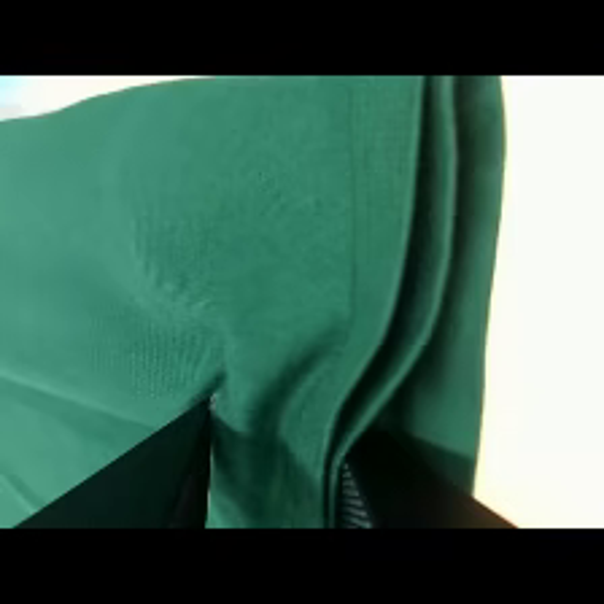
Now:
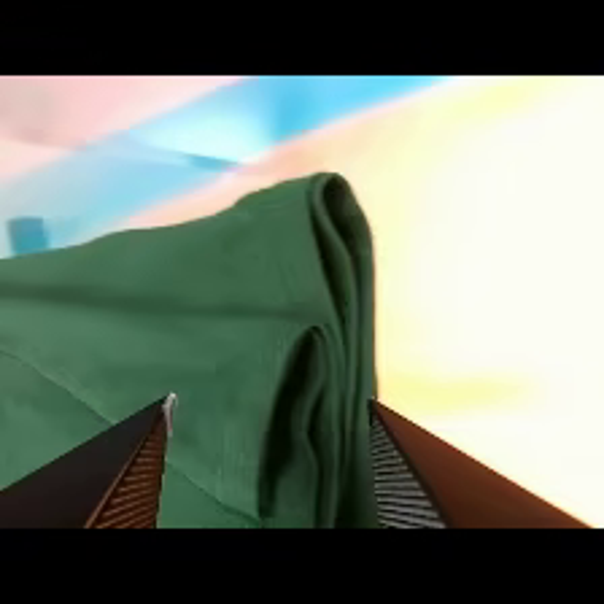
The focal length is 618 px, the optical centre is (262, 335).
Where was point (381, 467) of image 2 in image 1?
on the gripper
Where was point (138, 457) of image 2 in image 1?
on the gripper
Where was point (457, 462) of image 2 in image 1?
on the gripper
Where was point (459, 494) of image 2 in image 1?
on the gripper
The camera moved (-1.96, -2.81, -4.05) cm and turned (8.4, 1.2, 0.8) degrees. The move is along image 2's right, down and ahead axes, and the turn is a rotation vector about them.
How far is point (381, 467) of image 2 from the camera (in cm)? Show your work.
Match in image 1: it moves with the camera, so can't triangulate
Depth by eye ≈ 17.8 cm
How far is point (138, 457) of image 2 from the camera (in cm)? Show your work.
Match in image 1: it moves with the camera, so can't triangulate
Depth by eye ≈ 15.5 cm
